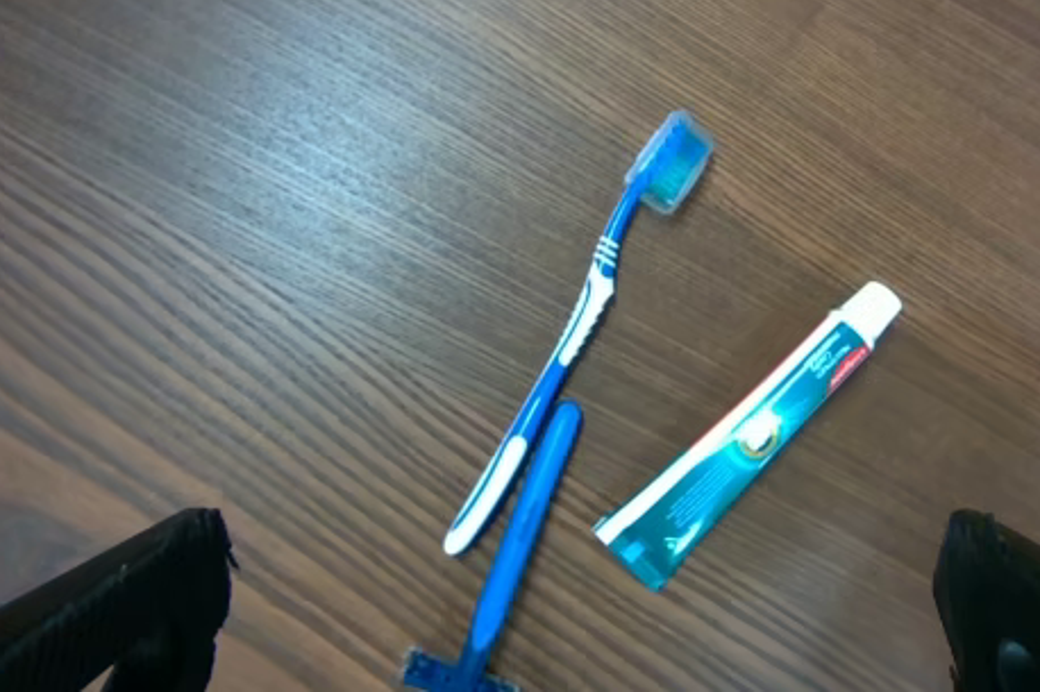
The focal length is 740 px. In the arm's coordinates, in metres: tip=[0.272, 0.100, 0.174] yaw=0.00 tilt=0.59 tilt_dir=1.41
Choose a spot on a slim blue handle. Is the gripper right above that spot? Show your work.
Slim blue handle: pixel (548, 466)
Going straight down, the gripper lands at: (534, 437)
Gap right in the picture: about 0.005 m
Gap up in the picture: about -0.010 m
Picture right, in the arm's axes = (cos(yaw), sin(yaw)) = (cos(0.00), sin(0.00)) = (1.000, 0.000)
Picture up, in the arm's axes = (-sin(yaw), cos(yaw)) = (0.000, 1.000)
Move = gap right * picture right + gap up * picture up = 0.005 * (1.000, 0.000) + (-0.010) * (0.000, 1.000) = (0.005, -0.010) m
Target = tip + move = (0.272, 0.100) + (0.005, -0.010) = (0.277, 0.090) m
Distance to move = sqrt(0.005^2 + (-0.010)^2) = 0.011 m
Lined up (within 0.02 m)? 0.011 < 0.02, so yes
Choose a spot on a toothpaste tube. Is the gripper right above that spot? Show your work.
Toothpaste tube: pixel (659, 525)
Going straight down, the gripper lands at: (534, 437)
Gap right in the picture: about 0.047 m
Gap up in the picture: about -0.032 m
Picture right, in the arm's axes = (cos(yaw), sin(yaw)) = (cos(0.00), sin(0.00)) = (1.000, 0.000)
Picture up, in the arm's axes = (-sin(yaw), cos(yaw)) = (0.000, 1.000)
Move = gap right * picture right + gap up * picture up = 0.047 * (1.000, 0.000) + (-0.032) * (0.000, 1.000) = (0.047, -0.032) m
Target = tip + move = (0.272, 0.100) + (0.047, -0.032) = (0.319, 0.068) m
Distance to move = sqrt(0.047^2 + (-0.032)^2) = 0.057 m
Lined up (within 0.02 m)? 0.057 >= 0.02, so no
